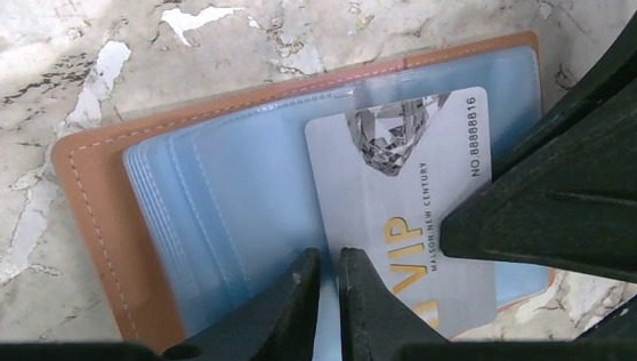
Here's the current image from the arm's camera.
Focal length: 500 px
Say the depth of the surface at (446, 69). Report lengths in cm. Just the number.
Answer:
15.6
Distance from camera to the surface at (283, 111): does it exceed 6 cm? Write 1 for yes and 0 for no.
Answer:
1
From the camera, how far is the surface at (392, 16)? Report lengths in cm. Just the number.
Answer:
15.5
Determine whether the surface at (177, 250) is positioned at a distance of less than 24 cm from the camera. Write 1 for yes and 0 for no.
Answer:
1
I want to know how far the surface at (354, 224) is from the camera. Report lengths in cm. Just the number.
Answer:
14.9
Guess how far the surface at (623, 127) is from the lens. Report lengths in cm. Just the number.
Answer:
12.3
